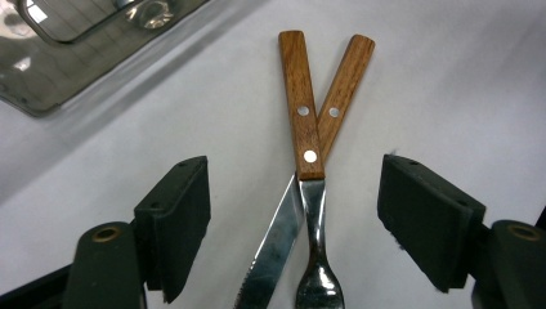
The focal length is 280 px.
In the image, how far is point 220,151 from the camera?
154mm

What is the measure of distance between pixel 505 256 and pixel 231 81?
148 mm

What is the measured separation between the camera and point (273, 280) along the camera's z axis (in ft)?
0.445

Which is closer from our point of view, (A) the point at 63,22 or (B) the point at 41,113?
(A) the point at 63,22

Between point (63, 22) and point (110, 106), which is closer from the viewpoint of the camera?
point (63, 22)

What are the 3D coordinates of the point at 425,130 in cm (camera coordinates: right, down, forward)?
(9.6, -1.5, 17.3)

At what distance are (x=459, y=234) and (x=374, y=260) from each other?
8.8 cm

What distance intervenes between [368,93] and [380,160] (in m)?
0.044

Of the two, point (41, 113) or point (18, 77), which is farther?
point (41, 113)

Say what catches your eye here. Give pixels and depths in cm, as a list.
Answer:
- bench (451, 83): 18.6 cm

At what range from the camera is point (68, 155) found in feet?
0.474

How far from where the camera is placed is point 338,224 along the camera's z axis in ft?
0.488

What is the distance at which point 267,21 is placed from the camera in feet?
0.607

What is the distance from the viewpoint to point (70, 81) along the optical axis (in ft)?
0.467

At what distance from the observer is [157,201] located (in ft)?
0.228

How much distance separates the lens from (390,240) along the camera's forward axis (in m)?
0.149

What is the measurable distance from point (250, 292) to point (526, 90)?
224mm

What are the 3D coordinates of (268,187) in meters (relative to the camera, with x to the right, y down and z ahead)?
(-0.002, 0.018, 0.151)
